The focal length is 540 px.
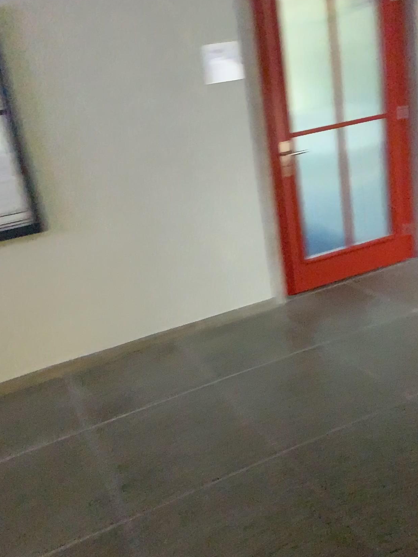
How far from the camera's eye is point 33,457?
2490 mm

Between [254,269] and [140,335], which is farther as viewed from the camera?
[254,269]

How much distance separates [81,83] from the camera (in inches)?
114

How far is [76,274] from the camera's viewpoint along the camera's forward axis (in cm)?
314

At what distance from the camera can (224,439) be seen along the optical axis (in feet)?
7.87

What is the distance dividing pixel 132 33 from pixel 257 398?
207 centimetres

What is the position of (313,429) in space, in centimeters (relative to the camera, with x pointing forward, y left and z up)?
(236, -45, -66)

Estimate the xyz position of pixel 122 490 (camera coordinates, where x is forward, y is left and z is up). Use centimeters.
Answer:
(219, 34, -84)

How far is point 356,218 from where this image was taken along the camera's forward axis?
4.20 metres

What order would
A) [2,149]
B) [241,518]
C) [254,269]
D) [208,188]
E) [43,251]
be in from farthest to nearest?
[254,269] > [208,188] > [43,251] > [2,149] > [241,518]

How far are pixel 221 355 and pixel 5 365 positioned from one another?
1229 mm

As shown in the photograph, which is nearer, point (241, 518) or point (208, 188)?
point (241, 518)

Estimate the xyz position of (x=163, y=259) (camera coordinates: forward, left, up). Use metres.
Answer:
(3.33, 0.28, 0.12)

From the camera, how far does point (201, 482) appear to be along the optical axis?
7.08ft

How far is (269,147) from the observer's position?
3.39 meters

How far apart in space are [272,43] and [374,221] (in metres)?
1.67

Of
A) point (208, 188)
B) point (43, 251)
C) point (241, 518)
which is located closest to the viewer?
point (241, 518)

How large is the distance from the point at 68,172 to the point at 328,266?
196 cm

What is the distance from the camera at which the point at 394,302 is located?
3454 millimetres

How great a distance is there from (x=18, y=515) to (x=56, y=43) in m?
2.25

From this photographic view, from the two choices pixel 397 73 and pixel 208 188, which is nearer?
pixel 208 188

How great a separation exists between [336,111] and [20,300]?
2362 mm

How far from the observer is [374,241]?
411cm
